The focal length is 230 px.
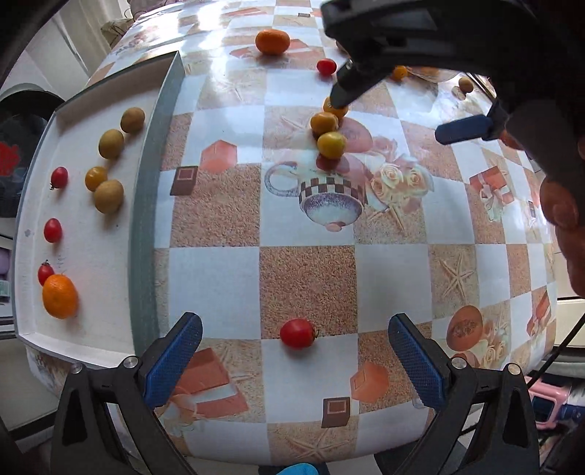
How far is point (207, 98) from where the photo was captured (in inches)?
6.65

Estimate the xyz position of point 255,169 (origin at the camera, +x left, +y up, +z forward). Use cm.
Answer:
(2.9, 6.0, 15.9)

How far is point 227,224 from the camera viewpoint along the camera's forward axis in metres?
0.151

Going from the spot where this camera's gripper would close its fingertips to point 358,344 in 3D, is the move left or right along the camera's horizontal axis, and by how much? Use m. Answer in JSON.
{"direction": "right", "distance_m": 0.045}

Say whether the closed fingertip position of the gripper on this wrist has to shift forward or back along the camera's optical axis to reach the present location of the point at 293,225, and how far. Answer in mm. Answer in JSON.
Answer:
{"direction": "forward", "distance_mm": 25}

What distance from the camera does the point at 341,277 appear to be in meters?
0.151

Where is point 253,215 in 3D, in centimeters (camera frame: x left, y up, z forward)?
(2.9, 2.4, 15.4)

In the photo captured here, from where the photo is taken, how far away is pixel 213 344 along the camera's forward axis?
136 mm

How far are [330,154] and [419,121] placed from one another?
0.131 m

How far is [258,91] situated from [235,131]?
55mm

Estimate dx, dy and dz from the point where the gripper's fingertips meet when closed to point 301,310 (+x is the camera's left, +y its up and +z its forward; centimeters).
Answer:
(-0.5, -0.5, 1.5)

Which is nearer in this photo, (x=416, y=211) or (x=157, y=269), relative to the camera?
(x=157, y=269)

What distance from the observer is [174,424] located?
0.380 ft

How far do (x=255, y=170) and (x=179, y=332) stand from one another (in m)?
0.123

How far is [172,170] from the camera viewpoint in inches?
6.08

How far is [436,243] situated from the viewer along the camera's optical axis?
162 mm

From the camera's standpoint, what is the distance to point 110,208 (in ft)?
0.416

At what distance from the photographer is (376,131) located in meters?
0.176

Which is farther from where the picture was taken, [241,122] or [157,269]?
[241,122]

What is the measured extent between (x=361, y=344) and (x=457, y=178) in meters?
0.184

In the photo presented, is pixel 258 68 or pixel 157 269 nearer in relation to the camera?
pixel 157 269

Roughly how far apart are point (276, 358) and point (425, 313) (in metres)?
0.117

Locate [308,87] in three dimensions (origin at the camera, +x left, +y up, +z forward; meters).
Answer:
(-0.014, 0.159, 0.179)

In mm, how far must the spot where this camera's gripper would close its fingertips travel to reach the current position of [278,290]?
21

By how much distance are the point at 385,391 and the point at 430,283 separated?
9.1 centimetres
